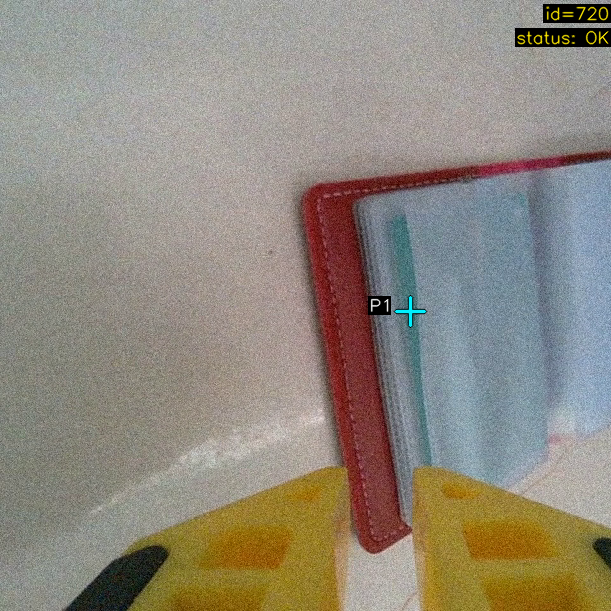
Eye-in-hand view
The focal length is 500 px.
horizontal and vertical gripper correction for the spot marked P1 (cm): right: 0.8; up: 1.3
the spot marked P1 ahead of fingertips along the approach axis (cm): 5.0
